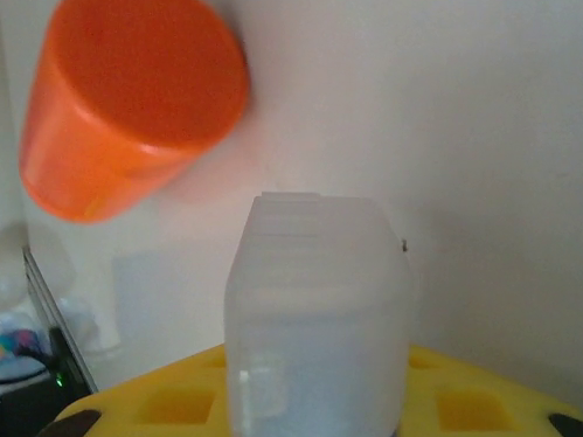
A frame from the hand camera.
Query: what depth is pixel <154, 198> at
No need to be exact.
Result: 22 cm.
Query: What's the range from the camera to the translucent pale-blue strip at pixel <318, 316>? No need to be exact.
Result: 6 cm.
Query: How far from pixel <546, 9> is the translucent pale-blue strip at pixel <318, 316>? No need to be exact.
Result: 6 cm.
